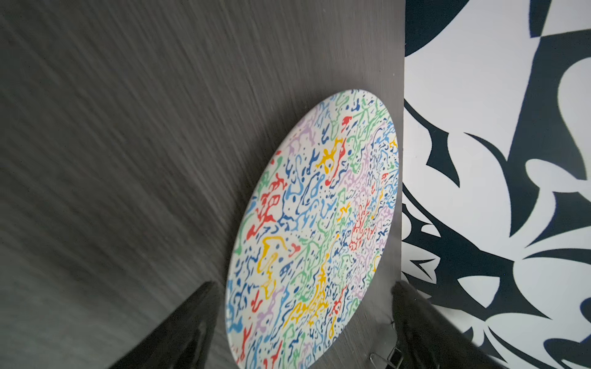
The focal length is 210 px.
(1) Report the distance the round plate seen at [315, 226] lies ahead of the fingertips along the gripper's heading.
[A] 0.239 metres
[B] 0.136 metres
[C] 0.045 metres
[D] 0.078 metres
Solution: [D]
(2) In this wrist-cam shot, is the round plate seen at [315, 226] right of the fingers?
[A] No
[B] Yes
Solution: [B]
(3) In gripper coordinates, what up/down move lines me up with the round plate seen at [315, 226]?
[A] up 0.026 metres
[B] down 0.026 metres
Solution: [B]
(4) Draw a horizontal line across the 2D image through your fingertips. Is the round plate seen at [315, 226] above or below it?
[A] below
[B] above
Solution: [B]
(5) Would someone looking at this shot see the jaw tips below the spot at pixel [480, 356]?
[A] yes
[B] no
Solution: [B]
